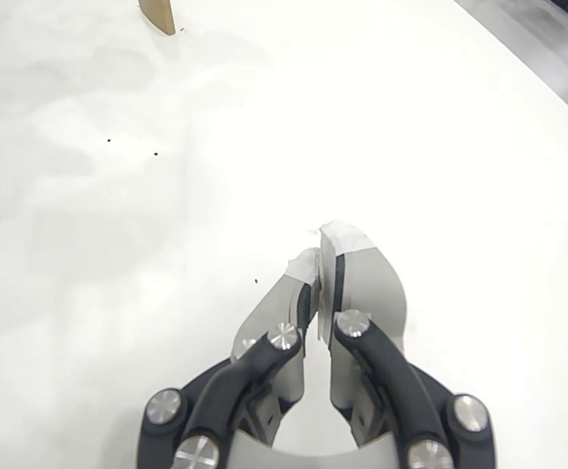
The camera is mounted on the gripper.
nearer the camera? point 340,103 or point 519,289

Point 519,289 sits closer.

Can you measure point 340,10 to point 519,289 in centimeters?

The distance is about 31.2cm.

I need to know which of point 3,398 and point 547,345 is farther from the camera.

It's point 547,345.

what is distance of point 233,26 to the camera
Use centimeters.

It's about 28.5cm away.

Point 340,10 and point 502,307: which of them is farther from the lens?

It would be point 340,10.

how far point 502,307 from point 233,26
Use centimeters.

Just about 31.0cm.

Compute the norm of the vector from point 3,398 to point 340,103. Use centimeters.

That's roughly 27.8cm.

